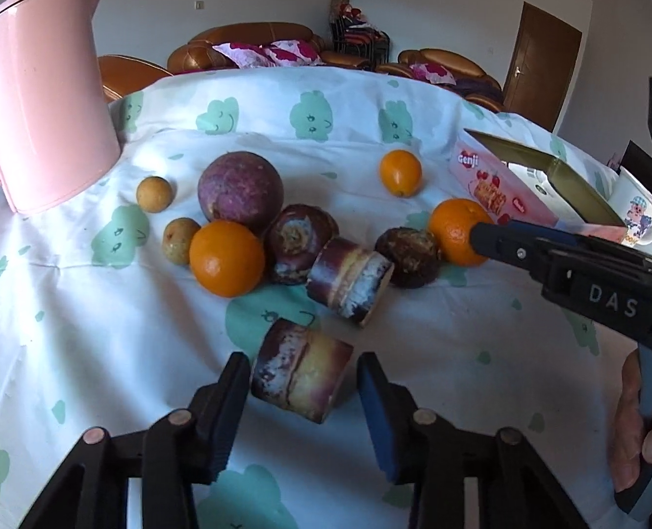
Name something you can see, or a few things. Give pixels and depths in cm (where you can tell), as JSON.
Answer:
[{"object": "cartoon mug", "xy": [638, 215]}, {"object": "purple round fruit", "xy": [241, 190], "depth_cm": 14.7}]

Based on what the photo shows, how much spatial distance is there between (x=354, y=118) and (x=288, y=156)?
0.321 ft

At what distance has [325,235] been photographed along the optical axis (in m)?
0.15

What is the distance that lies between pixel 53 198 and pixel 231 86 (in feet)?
0.69

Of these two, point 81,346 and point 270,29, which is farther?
point 270,29

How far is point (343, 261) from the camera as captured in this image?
5.09 inches

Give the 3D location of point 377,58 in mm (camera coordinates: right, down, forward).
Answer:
(733, -2760, 3283)

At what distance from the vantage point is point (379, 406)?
3.20 inches

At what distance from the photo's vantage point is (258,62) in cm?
186.0

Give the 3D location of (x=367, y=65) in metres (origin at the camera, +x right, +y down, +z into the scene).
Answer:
(0.549, -2.417, 3.031)

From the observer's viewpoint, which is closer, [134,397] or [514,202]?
[134,397]

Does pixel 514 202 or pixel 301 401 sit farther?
pixel 514 202

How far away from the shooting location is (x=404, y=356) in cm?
13.2

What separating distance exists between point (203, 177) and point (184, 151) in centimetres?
10.3

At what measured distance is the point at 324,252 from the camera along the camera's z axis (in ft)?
0.43

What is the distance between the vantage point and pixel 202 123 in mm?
264

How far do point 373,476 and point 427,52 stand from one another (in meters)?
4.25

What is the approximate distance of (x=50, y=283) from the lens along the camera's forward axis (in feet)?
0.41
